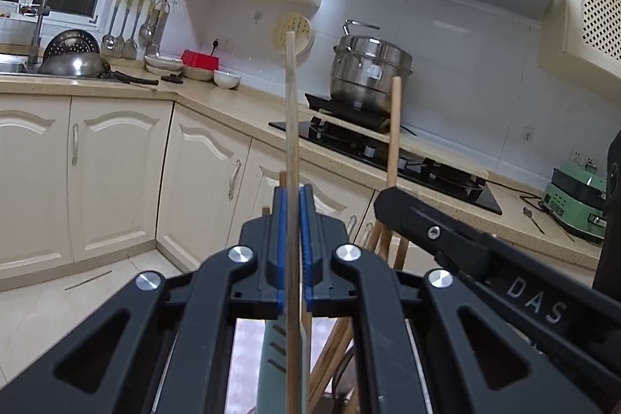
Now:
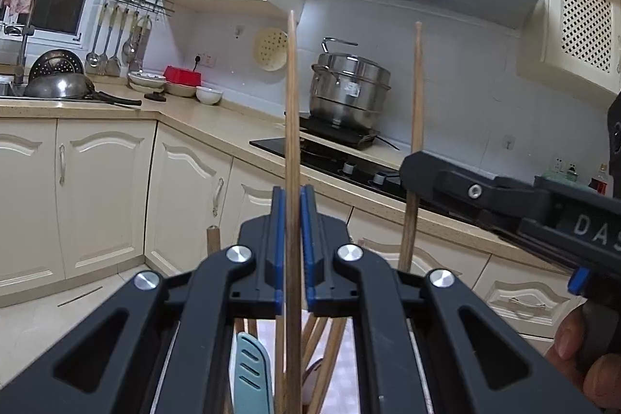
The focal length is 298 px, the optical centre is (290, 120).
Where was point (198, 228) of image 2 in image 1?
[212, 212]
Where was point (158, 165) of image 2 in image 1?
[173, 147]
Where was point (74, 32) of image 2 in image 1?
[90, 14]
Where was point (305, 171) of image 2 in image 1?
[327, 153]
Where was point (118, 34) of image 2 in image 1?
[135, 17]
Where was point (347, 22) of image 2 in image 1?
[367, 8]
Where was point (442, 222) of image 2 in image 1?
[464, 209]
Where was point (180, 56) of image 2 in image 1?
[198, 40]
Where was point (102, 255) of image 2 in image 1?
[112, 239]
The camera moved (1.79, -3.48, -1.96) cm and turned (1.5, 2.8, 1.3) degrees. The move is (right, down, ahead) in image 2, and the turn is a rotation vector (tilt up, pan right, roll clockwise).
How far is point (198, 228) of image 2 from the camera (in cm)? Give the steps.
Match in image 1: (212, 212)
Lens distortion: too large to triangulate
Depth ≈ 101.8 cm
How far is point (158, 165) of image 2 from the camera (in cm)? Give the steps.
Match in image 1: (173, 147)
Lens distortion: too large to triangulate
Depth ≈ 111.1 cm
